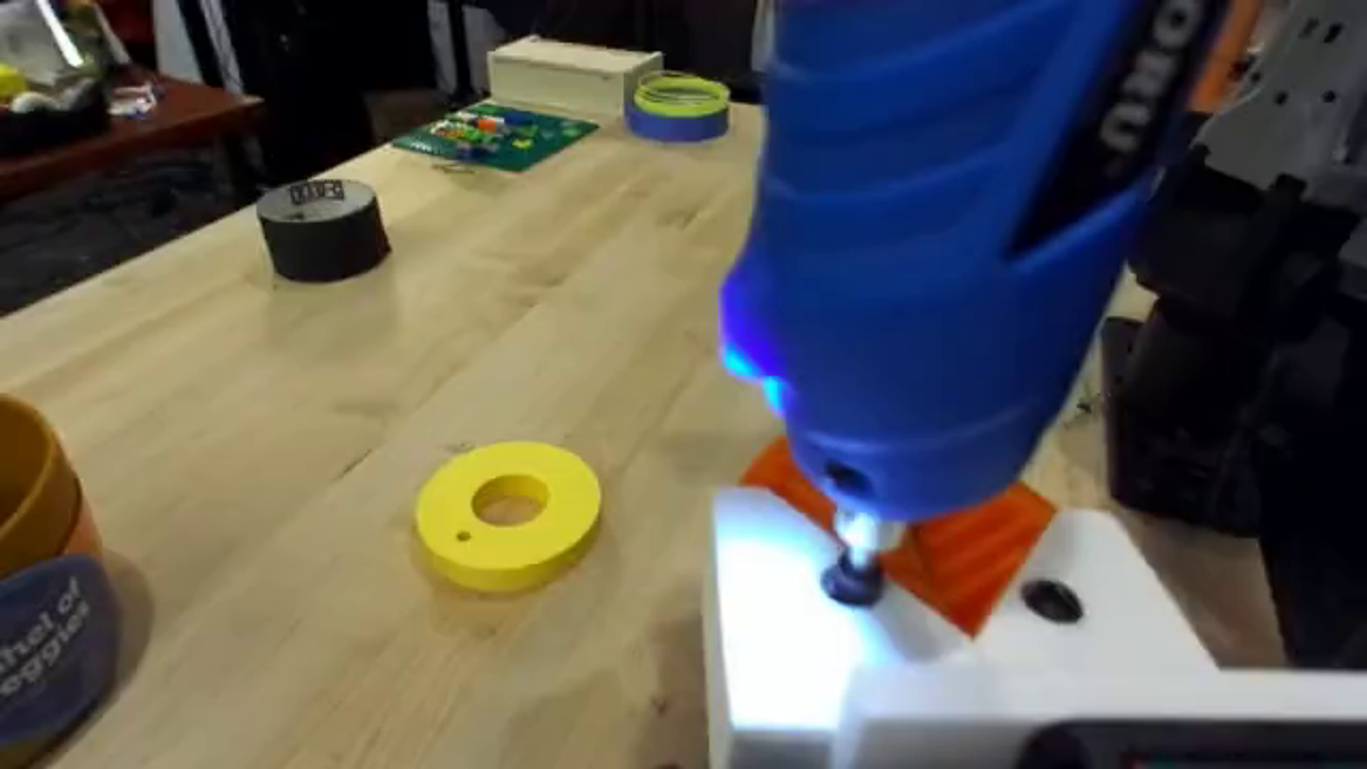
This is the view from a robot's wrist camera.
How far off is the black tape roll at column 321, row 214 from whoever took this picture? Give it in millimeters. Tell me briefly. Maybe 588 millimetres.
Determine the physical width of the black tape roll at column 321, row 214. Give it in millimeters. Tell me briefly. Somewhere near 82 millimetres.
